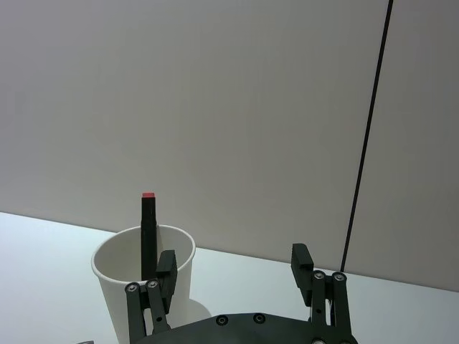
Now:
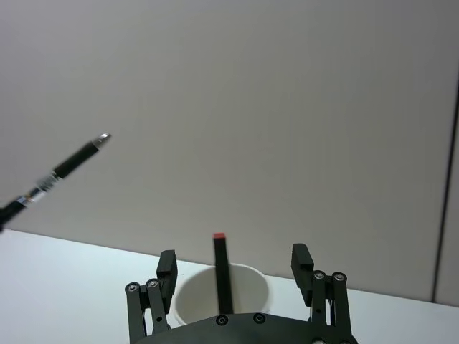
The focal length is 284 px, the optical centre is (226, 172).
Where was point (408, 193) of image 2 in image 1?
[332, 170]
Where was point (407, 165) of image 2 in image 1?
[333, 143]
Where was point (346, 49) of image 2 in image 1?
[289, 28]
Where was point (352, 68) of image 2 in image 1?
[293, 46]
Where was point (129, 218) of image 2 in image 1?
[61, 184]
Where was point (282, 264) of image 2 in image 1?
[216, 236]
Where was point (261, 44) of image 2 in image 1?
[211, 12]
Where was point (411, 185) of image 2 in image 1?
[335, 163]
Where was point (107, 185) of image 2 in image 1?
[38, 147]
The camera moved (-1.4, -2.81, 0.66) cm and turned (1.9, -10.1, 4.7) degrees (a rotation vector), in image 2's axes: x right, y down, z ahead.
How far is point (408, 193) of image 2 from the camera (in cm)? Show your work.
Match in image 1: (332, 170)
Lens distortion: small
Without the rotation = (332, 170) rotated by (-1.9, 10.1, -4.7) degrees = (393, 168)
Disparity in y = 168 - 193 = -25 px
Pixels from centre = 168 - 172 = -4 px
Depth = (focal length × move down - pixels from centre × move ahead) / disparity = (284 × (-2.81) - (-4) × 0.66) / (-25) = (-798.04 - (-2.64)) / (-25) = -795.4 / (-25) = 31.8 cm
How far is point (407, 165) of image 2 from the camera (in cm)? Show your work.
Match in image 1: (333, 143)
Lens distortion: small
Without the rotation = (333, 143) rotated by (-1.9, 10.1, -4.7) degrees = (392, 139)
Disparity in y = 139 - 165 = -26 px
Pixels from centre = 139 - 172 = -33 px
Depth = (focal length × move down - pixels from centre × move ahead) / disparity = (284 × (-2.81) - (-33) × 0.66) / (-26) = (-798.04 - (-21.78)) / (-26) = -776.26 / (-26) = 29.9 cm
